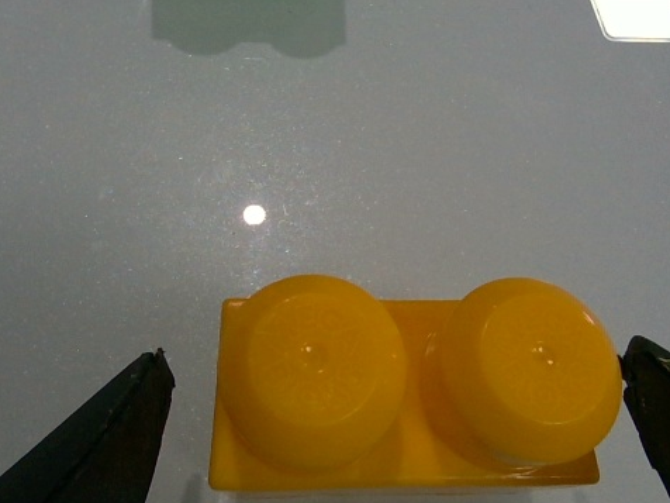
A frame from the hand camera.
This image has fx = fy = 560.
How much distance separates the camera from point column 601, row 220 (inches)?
6.4 inches.
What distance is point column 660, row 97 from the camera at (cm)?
18.6 centimetres.
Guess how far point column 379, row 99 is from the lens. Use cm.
17.5 centimetres.
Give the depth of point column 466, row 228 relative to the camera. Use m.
0.158 metres.
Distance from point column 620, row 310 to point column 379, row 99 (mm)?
92 millimetres.
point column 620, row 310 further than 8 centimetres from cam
Yes.
